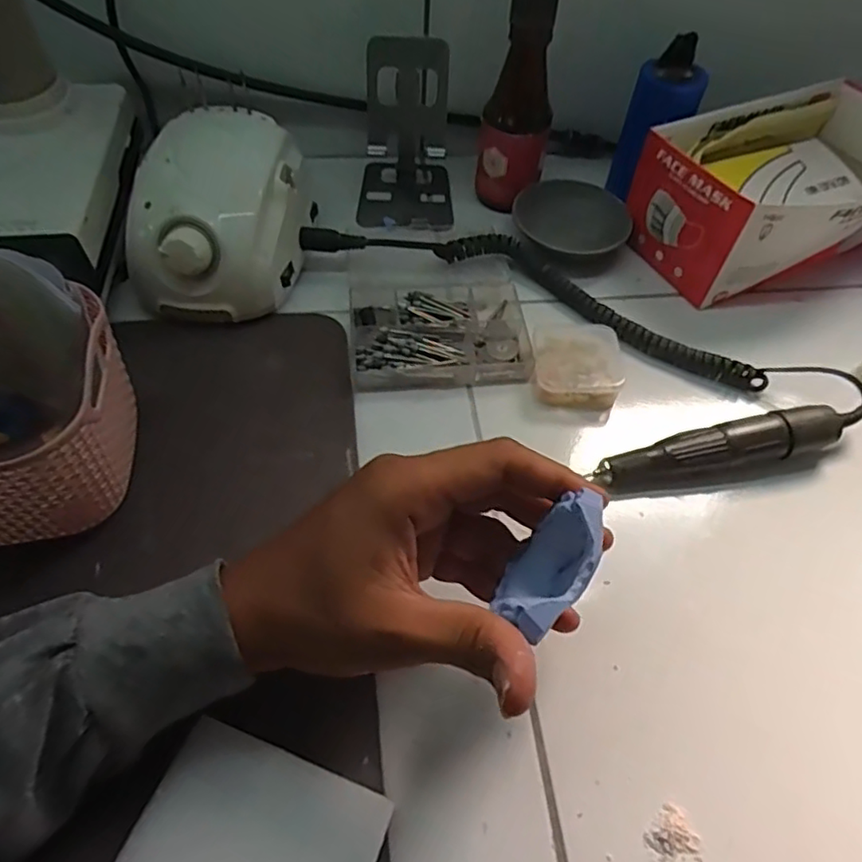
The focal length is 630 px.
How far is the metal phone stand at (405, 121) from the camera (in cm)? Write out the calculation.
Endpoints: (403, 36), (403, 228)
Real size: about 14.7 cm
Size in the image = 228 - 36 = 192 px
Distance = focal length * real size / size in the image = 630 * 14.7 / 192 = 48.2 cm
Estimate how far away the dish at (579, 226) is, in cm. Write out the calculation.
Endpoints: (513, 221), (632, 221)
Real size: about 9.3 cm
Size in the image = 632 - 513 = 119 px
Distance = focal length * real size / size in the image = 630 * 9.3 / 119 = 49.2 cm
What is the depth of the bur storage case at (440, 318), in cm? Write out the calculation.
Endpoints: (348, 329), (528, 331)
Real size: about 12.4 cm
Size in the image = sqrt((528 - 348)^2 + (331 - 329)^2) = 180 px
Distance = focal length * real size / size in the image = 630 * 12.4 / 180 = 43.4 cm
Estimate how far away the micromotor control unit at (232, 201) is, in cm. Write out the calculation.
Endpoints: (219, 106), (219, 322)
Real size: about 14.9 cm
Size in the image = 322 - 106 = 216 px
Distance = focal length * real size / size in the image = 630 * 14.9 / 216 = 43.5 cm
